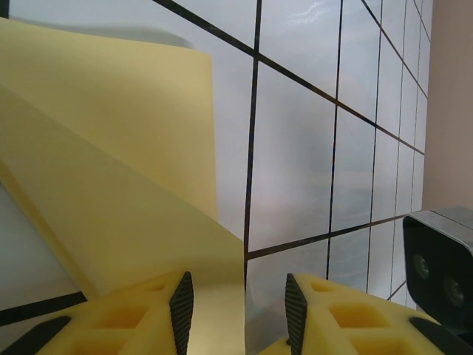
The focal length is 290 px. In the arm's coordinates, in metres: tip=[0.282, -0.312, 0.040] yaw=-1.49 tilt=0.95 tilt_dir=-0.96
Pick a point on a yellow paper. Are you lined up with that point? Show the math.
Yellow paper: pixel (114, 216)
Where the gripper would land, going straight down: (184, 267)
Offset right in the image ≈ -0.027 m
Offset up in the image ≈ 0.023 m
Image right, in the arm's axes = (cos(yaw), sin(yaw)) = (cos(-1.49), sin(-1.49)) = (0.081, -0.997)
Image up, in the arm's axes = (-sin(yaw), cos(yaw)) = (0.997, 0.081)
Move = offset right · image right + offset up · image up = -0.027 · (0.081, -0.997) + 0.023 · (0.997, 0.081) = (0.021, 0.029) m
Target = tip + move = (0.282, -0.312) + (0.021, 0.029) = (0.303, -0.283) m
Distance to move = √(0.021² + 0.029²) = 0.036 m
Lined up (within 0.02 m)? 0.036 ≥ 0.02, so no
